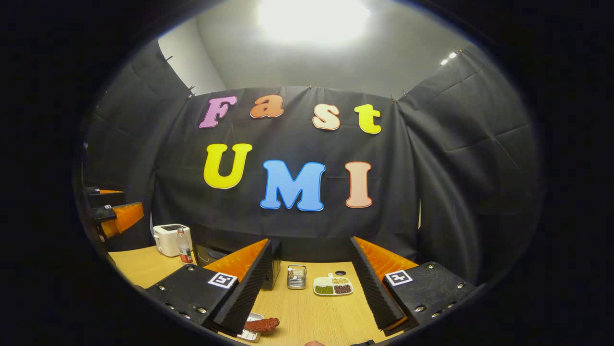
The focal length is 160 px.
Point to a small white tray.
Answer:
[249,334]

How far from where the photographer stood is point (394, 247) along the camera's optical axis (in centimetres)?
67.7

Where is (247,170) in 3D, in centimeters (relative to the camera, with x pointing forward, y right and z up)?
(82.8, -35.1, 3.4)

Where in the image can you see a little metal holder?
(296, 277)

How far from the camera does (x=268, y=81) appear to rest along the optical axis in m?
1.712

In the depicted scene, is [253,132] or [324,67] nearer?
[253,132]

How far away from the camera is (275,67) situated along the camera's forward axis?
1495 millimetres

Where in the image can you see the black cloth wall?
[455, 182]

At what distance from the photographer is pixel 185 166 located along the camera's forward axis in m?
0.816

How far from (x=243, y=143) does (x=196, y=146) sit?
15.52 inches

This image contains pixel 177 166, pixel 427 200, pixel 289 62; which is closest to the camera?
pixel 427 200

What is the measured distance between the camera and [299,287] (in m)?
0.444

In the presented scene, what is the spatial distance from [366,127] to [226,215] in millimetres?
1037

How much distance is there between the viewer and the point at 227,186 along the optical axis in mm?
805

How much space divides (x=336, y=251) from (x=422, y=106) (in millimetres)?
1118

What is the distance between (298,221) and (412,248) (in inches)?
27.53

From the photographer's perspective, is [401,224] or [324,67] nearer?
[401,224]

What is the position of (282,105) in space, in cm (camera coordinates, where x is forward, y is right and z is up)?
(91.7, -17.2, 52.9)

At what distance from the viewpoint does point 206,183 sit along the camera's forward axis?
2.678 ft

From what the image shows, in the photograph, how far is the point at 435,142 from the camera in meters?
0.603
